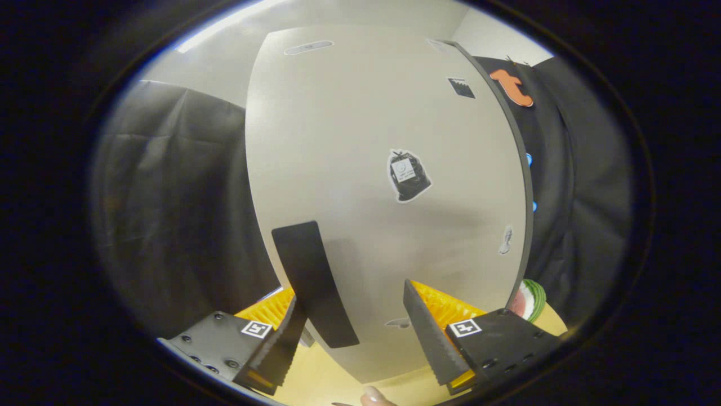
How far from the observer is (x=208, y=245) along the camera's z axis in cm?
50.4

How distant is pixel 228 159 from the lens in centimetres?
62.9

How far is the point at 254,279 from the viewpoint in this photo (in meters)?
0.663

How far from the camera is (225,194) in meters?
0.611

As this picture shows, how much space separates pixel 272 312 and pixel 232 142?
0.908 m

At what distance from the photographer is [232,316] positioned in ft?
0.204

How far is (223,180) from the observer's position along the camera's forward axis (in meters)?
0.608

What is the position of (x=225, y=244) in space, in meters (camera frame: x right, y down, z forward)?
(-0.566, 0.157, 0.576)

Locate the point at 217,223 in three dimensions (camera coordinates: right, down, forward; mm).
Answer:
(-589, 60, 559)

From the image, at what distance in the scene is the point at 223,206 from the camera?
596mm

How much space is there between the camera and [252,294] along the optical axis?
623 mm

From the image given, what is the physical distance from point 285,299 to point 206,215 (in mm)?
697

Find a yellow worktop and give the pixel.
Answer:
[321,377]

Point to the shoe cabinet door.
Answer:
(383, 169)

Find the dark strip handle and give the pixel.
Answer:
(314, 282)
